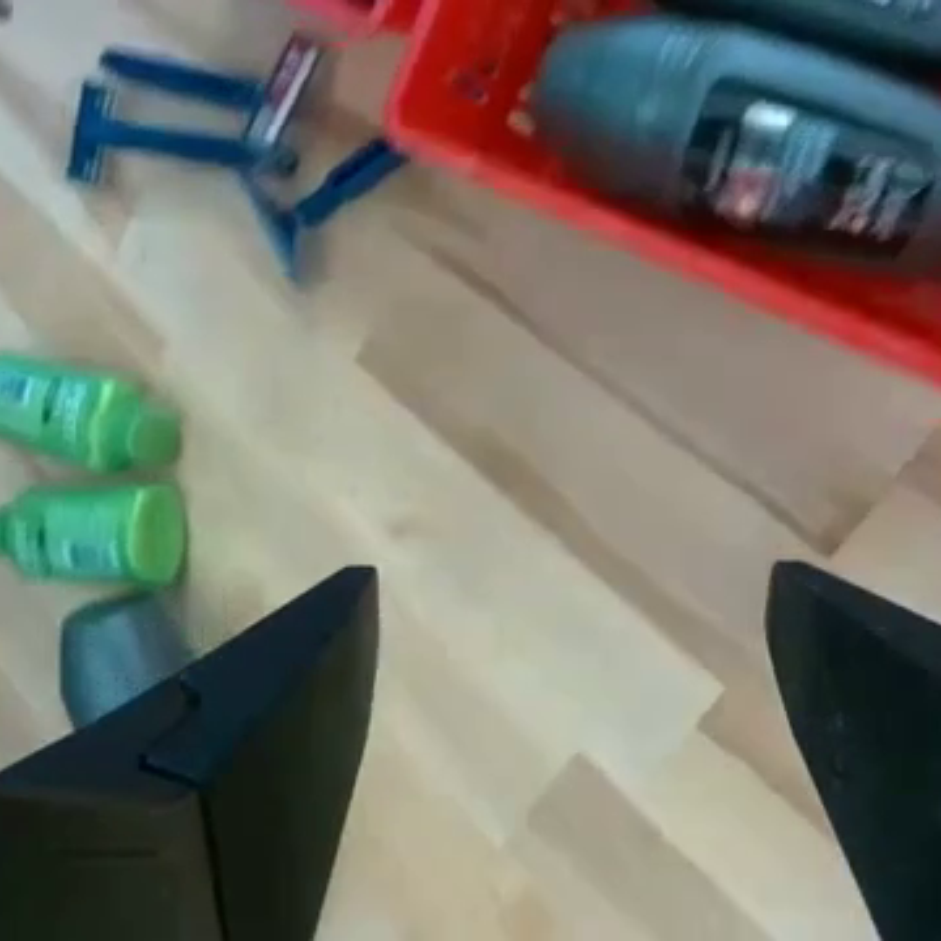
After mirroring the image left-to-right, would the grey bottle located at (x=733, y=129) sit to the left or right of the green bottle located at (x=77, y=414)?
left

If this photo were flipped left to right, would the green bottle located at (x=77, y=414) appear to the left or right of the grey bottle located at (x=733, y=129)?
right

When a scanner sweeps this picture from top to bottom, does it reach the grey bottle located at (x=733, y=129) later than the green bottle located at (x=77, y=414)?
no

